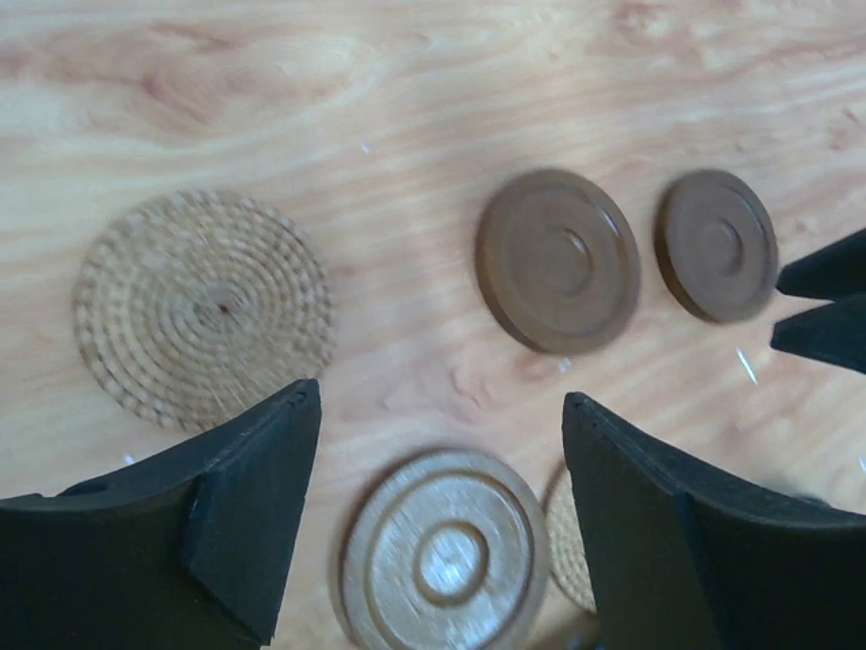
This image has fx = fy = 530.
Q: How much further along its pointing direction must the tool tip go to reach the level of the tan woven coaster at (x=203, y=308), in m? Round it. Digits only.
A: 0.07
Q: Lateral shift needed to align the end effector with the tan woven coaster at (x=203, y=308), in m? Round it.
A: 0.11 left
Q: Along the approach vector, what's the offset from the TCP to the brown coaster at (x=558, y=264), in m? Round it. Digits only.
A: 0.14
